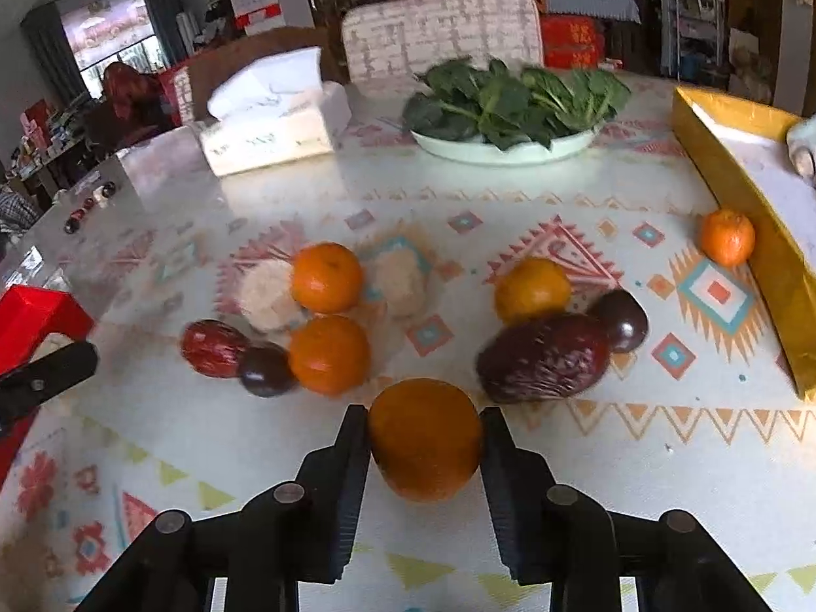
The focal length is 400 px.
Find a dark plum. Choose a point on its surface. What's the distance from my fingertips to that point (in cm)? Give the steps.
Where the fingertips would meet: at (423, 423), depth ≈ 12.9 cm
Dark plum: at (266, 369), depth ≈ 15.7 cm
Forward = object depth - fingertip depth = 15.7 - 12.9 = 2.8 cm
Right of the fingertips ≈ -6.4 cm
Down from the fingertips ≈ -1.3 cm
Total distance = √(forward² + right² + down²) = √(2.8² + (-6.4)² + (-1.3)²) = 7.1 cm
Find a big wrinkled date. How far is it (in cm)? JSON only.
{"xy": [548, 359], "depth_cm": 13.2}
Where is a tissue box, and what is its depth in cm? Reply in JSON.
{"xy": [269, 124], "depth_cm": 32.8}
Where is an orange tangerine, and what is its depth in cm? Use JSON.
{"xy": [426, 451], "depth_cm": 9.9}
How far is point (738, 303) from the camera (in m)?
0.161
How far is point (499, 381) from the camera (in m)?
0.140
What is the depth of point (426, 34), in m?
0.670
